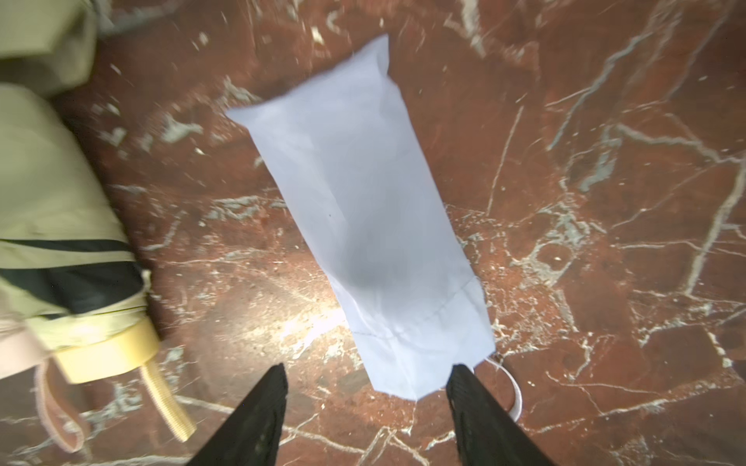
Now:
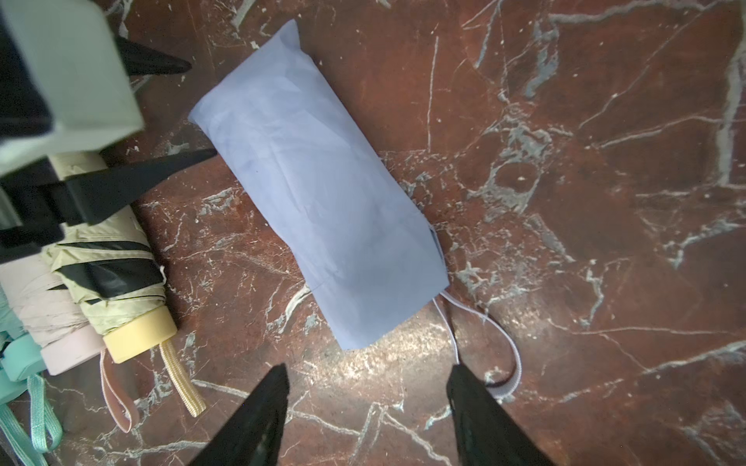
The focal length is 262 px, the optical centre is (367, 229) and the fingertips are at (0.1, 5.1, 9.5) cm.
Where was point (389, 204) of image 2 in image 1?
[453, 270]
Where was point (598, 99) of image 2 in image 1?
[631, 209]
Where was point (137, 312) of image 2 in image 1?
[115, 329]
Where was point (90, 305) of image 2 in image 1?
[47, 320]
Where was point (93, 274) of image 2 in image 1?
[56, 283]
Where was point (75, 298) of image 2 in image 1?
[23, 310]
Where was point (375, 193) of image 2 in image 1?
[446, 259]
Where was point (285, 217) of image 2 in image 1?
[350, 266]
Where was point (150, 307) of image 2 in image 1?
[131, 322]
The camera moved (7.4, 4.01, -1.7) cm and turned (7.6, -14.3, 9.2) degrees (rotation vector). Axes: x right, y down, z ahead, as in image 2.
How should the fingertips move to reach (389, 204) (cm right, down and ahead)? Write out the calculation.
In image 1: (453, 270)
Lens distortion: small
Without the rotation = (453, 270) rotated by (-7.6, 14.3, -9.2) degrees = (547, 292)
Parallax in x = 547 - 389 = 158 px
Pixels from centre = 547 - 367 = 180 px
Depth = (focal length * move right - pixels from centre * move ahead) / parallax = (262 * 7.4 - 180 * (-1.7)) / 158 = (1938.8 - (-306)) / 158 = 2244.8 / 158 = 14.2 cm
Right of the camera = (x - centre x) * depth / focal length = (389 - 367) * 14.2 / 262 = 1.2 cm
Down from the camera = (y - centre y) * depth / focal length = (204 - 229) * 14.2 / 262 = -1.4 cm
Offset = (right, down, depth) - fingertips = (1.2, -1.4, 14.2) - (0.1, 5.1, 9.5) = (1.1, -6.5, 4.7) cm
Between the fingers? no
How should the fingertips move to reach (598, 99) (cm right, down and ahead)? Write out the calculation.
In image 1: (631, 209)
Lens distortion: small
Without the rotation = (631, 209) rotated by (-7.6, 14.3, -9.2) degrees = (798, 179)
Parallax in x = 798 - 598 = 200 px
Pixels from centre = 798 - 367 = 431 px
Depth = (focal length * move right - pixels from centre * move ahead) / parallax = (262 * 7.4 - 431 * (-1.7)) / 200 = (1938.8 - (-732.7)) / 200 = 2671.5 / 200 = 13.4 cm
Right of the camera ~ 11.9 cm
Down from the camera ~ -6.2 cm
Offset = (right, down, depth) - fingertips = (11.9, -6.2, 13.4) - (0.1, 5.1, 9.5) = (11.8, -11.3, 3.9) cm
Between the fingers? no
